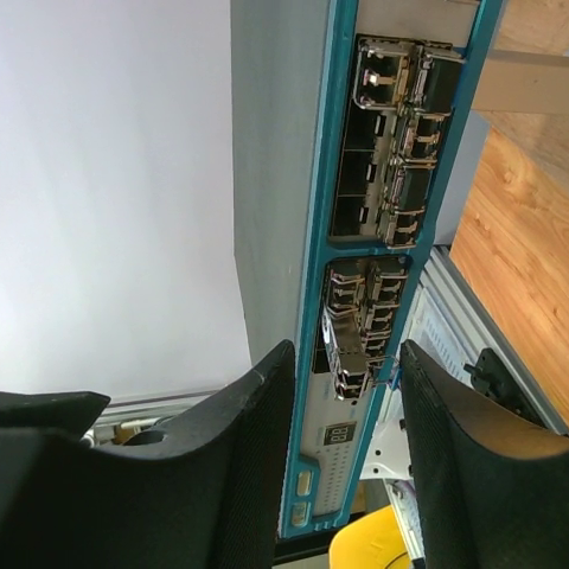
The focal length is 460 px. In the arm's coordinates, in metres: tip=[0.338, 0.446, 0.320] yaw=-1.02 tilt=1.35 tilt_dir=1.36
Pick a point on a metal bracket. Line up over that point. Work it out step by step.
Metal bracket: pixel (387, 461)
Spot straight below the gripper: (348, 345)
Gap right in the image ≈ -0.284 m, after correcting for the viewing angle (in raw pixels, the point is right of the landing spot)
Gap up in the image ≈ -0.209 m
Image right, in the arm's axes = (cos(yaw), sin(yaw)) = (cos(-1.02), sin(-1.02)) = (0.523, -0.852)
Image up, in the arm's axes = (-sin(yaw), cos(yaw)) = (0.852, 0.523)
Move = gap right × image right + gap up × image up = -0.284 × (0.523, -0.852) + (-0.209) × (0.852, 0.523) = (-0.327, 0.133) m
New position = tip + move = (0.338, 0.446) + (-0.327, 0.133) = (0.011, 0.579) m
Distance to move = √((-0.327)² + 0.133²) = 0.353 m
Lined up already (within 0.02 m)? 0.353 ≥ 0.02, so no
